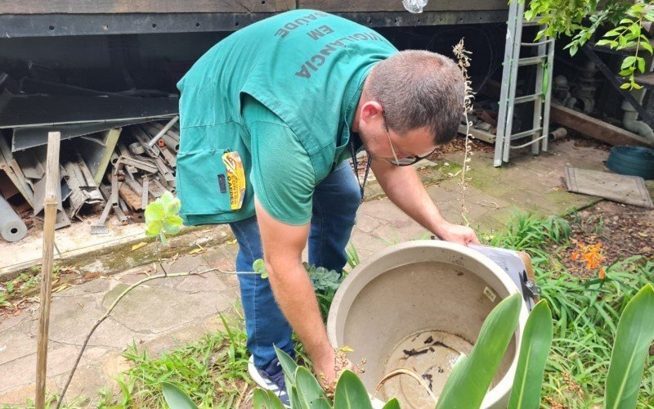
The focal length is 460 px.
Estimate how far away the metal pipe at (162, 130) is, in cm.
415.4
